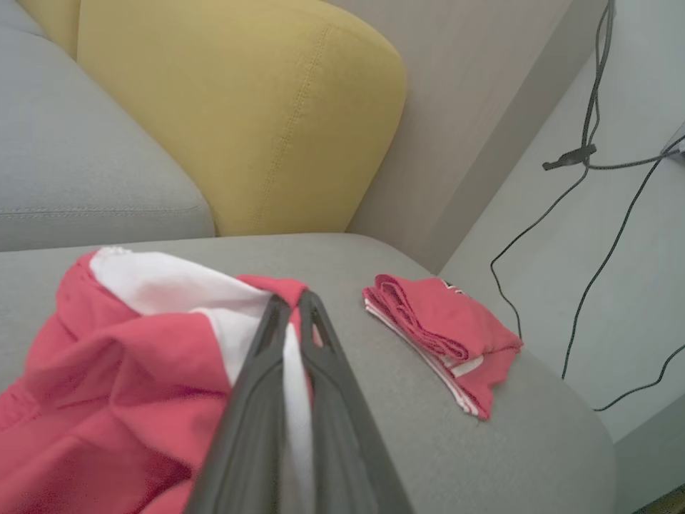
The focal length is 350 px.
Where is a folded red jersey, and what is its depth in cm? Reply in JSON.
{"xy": [443, 328], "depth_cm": 37.6}
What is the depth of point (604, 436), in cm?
43.4
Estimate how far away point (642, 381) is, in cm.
66.0
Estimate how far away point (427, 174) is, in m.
0.69
